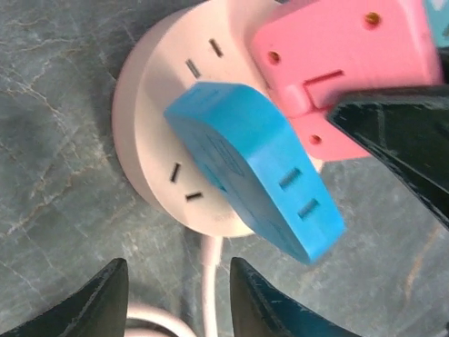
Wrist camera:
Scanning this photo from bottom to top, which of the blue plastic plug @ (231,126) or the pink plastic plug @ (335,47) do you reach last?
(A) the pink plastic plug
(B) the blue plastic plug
(A)
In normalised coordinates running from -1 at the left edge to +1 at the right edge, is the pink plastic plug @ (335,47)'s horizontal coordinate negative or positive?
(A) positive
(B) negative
(A)
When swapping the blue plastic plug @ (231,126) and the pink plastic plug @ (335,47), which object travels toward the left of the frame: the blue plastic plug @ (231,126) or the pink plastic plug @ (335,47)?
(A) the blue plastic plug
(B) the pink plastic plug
(B)
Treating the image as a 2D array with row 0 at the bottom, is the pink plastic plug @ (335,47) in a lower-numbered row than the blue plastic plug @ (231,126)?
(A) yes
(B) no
(B)
